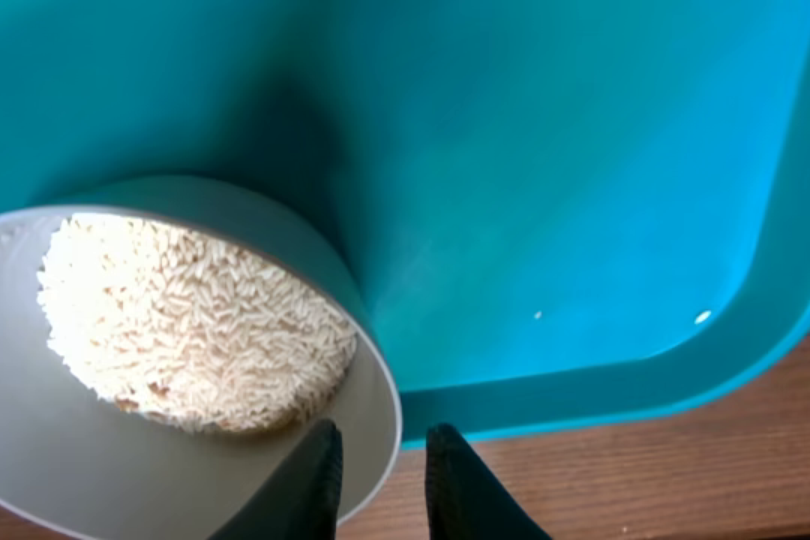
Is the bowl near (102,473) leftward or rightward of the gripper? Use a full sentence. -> In the photo, the bowl near (102,473) is found to the left of the gripper.
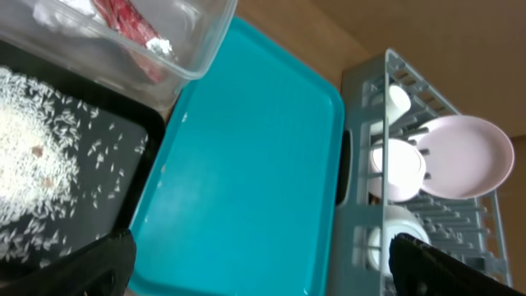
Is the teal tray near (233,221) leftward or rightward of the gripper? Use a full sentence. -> In the photo, the teal tray near (233,221) is found to the left of the gripper.
